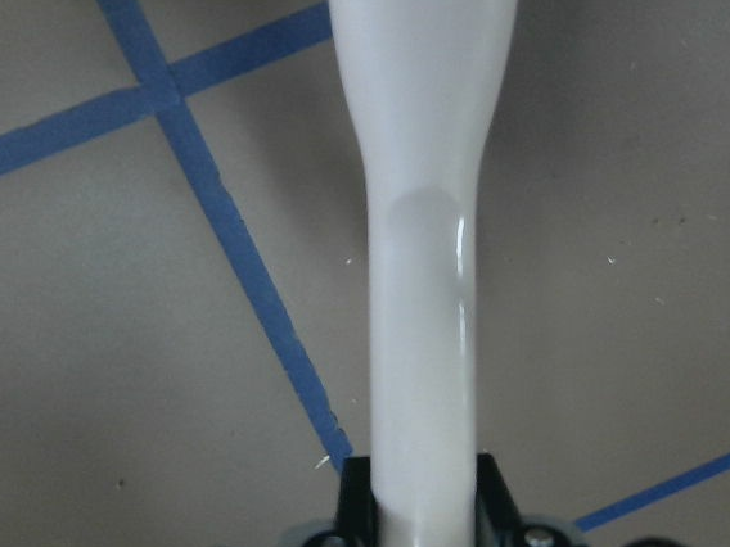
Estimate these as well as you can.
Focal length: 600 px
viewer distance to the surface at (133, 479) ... 9 inches
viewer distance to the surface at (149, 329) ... 8 inches
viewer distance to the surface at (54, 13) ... 6 inches
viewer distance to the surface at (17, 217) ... 7 inches
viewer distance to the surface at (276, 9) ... 7 inches
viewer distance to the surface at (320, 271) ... 8 inches
